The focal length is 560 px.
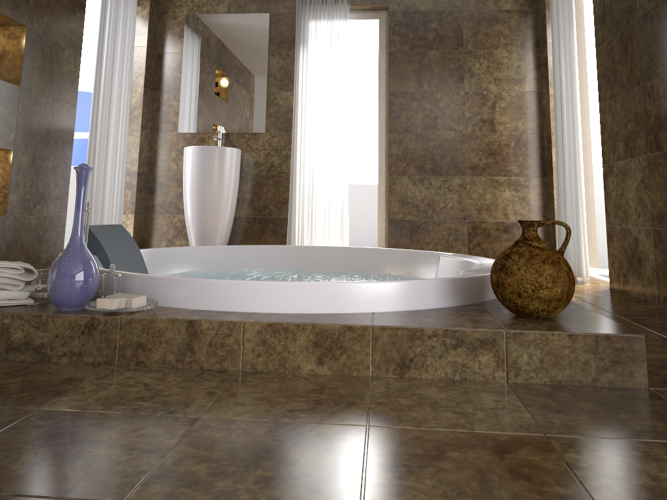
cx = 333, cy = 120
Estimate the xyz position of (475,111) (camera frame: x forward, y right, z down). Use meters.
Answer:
(4.70, 1.19, -0.08)

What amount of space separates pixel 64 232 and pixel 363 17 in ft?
9.67

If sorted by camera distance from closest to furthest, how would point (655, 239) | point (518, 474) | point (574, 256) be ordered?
point (518, 474)
point (655, 239)
point (574, 256)

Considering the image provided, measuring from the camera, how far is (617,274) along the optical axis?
10.4 feet

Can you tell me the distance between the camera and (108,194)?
161 inches

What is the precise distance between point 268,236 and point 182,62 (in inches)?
67.1

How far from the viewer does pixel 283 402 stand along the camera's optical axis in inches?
47.8

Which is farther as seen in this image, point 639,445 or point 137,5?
point 137,5

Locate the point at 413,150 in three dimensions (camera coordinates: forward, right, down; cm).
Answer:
(469, 67, 25)

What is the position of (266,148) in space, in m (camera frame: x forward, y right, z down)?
(4.80, -0.58, 0.23)

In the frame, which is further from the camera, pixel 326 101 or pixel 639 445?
pixel 326 101

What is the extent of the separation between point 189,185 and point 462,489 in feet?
12.4

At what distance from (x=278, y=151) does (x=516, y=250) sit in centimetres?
335

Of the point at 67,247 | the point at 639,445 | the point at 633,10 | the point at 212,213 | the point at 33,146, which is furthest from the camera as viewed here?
the point at 212,213

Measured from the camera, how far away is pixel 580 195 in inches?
145

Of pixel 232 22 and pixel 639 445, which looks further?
pixel 232 22

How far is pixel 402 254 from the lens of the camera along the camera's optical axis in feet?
10.2

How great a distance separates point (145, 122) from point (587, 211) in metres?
3.63

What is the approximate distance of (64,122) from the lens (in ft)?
11.8

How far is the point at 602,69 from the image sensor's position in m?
3.38

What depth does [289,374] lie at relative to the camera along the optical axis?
142cm

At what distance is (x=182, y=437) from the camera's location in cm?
102

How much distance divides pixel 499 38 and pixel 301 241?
2380mm
